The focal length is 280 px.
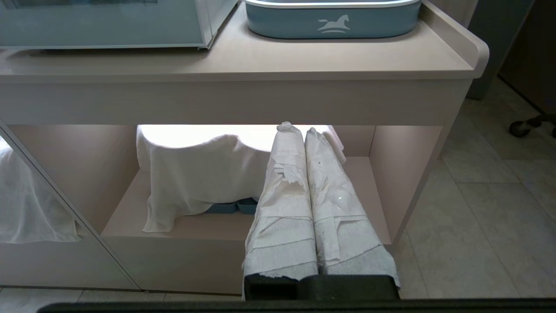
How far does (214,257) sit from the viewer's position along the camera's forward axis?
2.777 feet

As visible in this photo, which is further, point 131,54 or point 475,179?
point 475,179

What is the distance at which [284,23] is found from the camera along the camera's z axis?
50.7cm

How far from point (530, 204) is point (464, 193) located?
281mm

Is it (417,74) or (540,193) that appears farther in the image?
(540,193)

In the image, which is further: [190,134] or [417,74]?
[190,134]

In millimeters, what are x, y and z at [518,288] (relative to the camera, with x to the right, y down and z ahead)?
(901, 493, 1057)

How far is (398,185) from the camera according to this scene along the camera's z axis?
70.1 centimetres

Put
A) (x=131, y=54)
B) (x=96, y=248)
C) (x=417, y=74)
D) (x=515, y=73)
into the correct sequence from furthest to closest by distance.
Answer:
1. (x=515, y=73)
2. (x=96, y=248)
3. (x=131, y=54)
4. (x=417, y=74)

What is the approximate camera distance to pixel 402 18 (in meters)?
0.500

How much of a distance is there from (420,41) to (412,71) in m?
0.118

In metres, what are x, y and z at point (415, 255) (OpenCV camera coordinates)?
(0.553, 0.398, 1.139)

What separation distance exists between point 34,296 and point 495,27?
2.844 meters

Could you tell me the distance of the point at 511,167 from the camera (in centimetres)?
145.9

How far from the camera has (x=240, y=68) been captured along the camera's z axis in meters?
0.442

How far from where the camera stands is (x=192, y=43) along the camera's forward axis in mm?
468

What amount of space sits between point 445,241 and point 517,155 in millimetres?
760

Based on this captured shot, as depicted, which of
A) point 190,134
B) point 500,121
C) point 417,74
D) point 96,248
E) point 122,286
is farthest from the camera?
point 500,121

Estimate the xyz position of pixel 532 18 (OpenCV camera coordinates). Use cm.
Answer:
(166.2, -91.1, 184.9)

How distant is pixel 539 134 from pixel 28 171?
7.708ft

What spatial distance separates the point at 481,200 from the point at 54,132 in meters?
1.640

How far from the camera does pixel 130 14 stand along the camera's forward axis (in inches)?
17.36

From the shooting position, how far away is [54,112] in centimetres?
51.2
